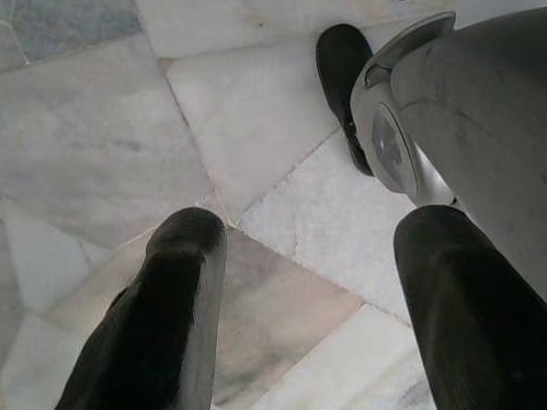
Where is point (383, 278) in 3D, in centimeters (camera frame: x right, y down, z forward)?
(16.1, 10.9, 64.3)

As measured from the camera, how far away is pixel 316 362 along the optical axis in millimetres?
705

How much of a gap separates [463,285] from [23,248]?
0.76 meters

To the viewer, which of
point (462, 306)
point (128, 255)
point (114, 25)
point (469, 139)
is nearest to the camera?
point (462, 306)

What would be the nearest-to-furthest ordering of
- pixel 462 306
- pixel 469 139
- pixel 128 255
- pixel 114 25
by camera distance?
pixel 462 306 < pixel 469 139 < pixel 114 25 < pixel 128 255

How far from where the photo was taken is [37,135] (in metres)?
0.64

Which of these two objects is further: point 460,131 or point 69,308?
point 69,308

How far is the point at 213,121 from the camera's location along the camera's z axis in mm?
605

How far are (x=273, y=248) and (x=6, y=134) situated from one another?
0.42m

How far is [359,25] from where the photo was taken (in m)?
0.55

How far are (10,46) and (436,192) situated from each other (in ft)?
2.01

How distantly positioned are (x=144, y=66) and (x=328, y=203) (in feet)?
1.02

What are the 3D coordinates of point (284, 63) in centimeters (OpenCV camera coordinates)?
(1.4, -18.4, 57.5)

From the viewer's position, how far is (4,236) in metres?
0.70

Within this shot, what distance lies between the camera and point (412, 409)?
71.2 cm

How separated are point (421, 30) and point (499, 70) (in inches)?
4.22

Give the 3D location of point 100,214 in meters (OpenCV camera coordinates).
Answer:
(-0.261, 0.015, 0.667)

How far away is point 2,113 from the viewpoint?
0.63 metres

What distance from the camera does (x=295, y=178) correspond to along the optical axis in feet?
2.02

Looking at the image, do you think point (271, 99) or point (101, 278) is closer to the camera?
point (271, 99)

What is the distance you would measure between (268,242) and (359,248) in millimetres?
132

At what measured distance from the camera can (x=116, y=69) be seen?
1.960 feet
